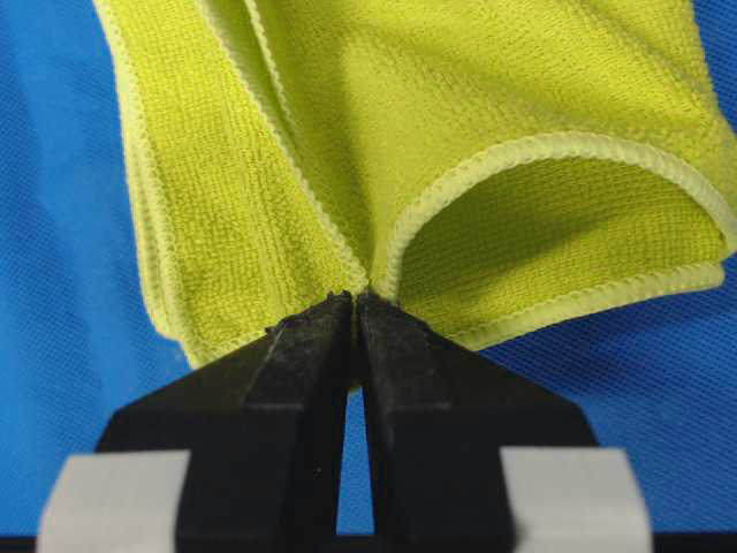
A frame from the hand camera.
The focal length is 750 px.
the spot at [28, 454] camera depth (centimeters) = 21.0
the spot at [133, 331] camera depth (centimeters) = 20.6
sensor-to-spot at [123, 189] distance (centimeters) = 20.8
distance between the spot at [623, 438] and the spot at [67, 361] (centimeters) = 15.0
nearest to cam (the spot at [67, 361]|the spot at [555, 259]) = spot at [555, 259]
